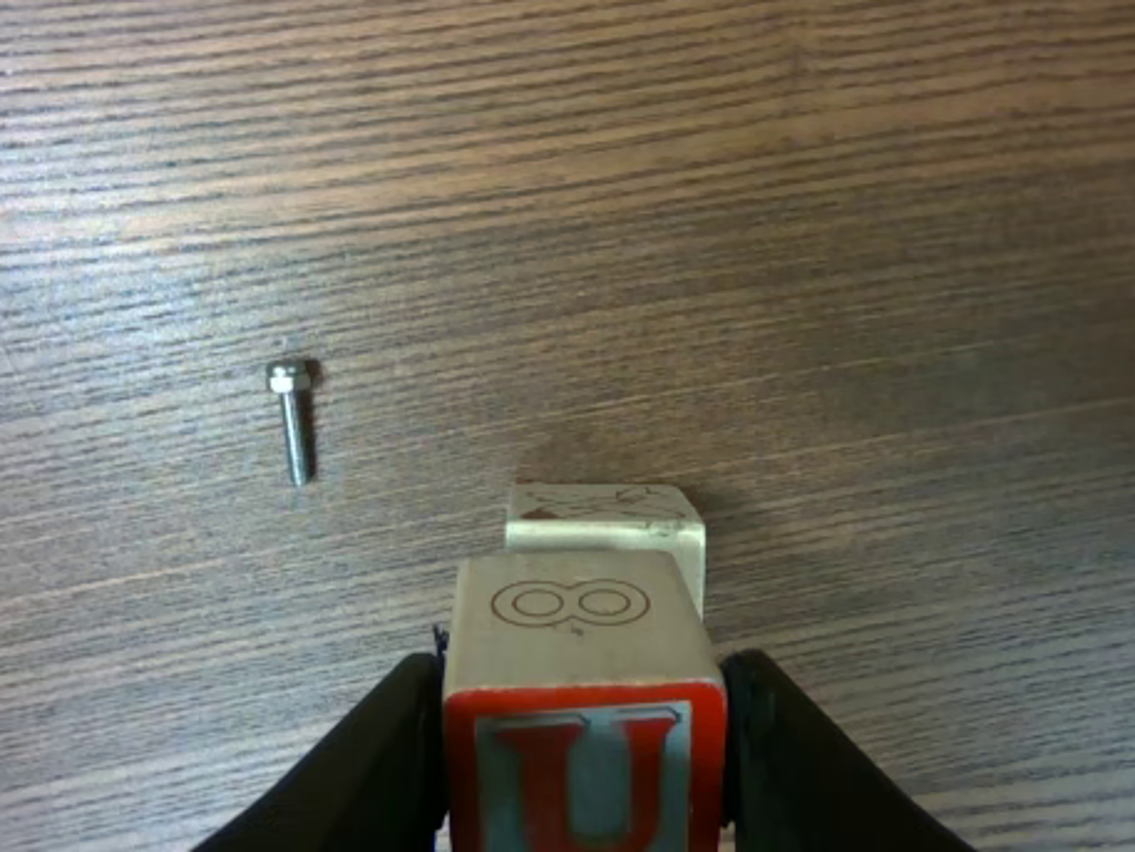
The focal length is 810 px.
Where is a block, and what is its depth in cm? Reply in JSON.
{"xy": [582, 689], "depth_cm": 8.1}
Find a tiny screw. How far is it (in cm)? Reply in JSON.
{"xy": [289, 371], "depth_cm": 14.1}
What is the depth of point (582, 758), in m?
0.08
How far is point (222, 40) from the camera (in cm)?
14.1
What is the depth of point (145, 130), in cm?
14.1
